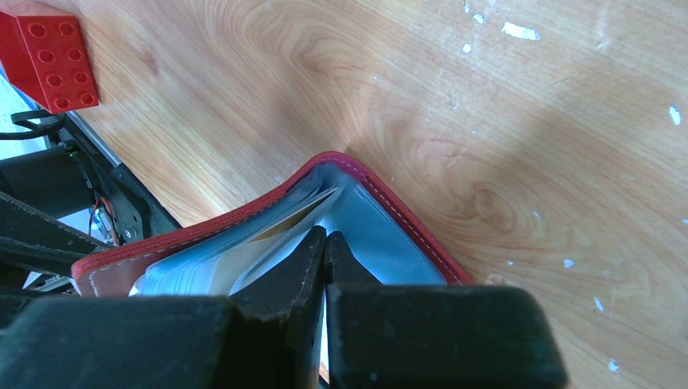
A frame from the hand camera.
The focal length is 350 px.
range to the red brick @ [49, 53]: 23cm
point-to-point distance pixel [368, 156]–the red brick @ [49, 53]: 25cm
measured distance pixel [566, 76] to pixel [100, 170]: 35cm
depth of pixel [566, 76]: 8cm
pixel [100, 170] rearward offset from pixel [199, 49]: 14cm
farther from viewpoint pixel [682, 224] vs pixel [368, 156]: Pixel [368, 156]
depth reading for pixel [556, 175]: 9cm
